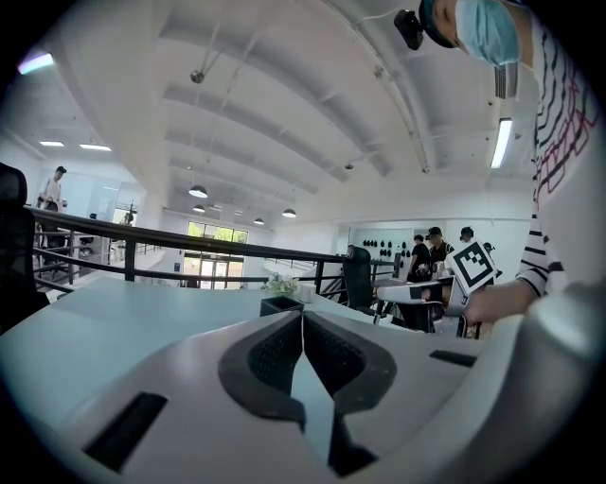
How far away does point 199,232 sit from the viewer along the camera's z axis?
6215mm

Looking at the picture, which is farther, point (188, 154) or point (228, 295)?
point (188, 154)

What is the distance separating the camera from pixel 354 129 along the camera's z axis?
109.37 inches

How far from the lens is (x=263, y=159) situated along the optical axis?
4.477 metres

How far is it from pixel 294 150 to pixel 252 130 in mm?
1301

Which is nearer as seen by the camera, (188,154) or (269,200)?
(188,154)

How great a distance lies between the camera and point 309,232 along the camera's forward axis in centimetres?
643.2

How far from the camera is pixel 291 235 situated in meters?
6.954

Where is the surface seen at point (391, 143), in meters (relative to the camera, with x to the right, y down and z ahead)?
(2.217, -2.494, 2.826)

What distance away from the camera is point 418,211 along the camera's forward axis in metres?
3.469

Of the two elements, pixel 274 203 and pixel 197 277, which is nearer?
pixel 197 277

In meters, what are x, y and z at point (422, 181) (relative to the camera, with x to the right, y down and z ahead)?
(3.558, -1.827, 3.329)

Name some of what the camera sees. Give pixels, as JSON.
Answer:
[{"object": "pen holder", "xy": [282, 305]}]

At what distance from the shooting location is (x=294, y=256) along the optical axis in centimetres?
115.4

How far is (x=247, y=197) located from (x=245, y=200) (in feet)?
0.860

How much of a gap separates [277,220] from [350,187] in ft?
13.427

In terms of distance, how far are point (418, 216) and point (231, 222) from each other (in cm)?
759.7

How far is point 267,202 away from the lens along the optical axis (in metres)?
7.084
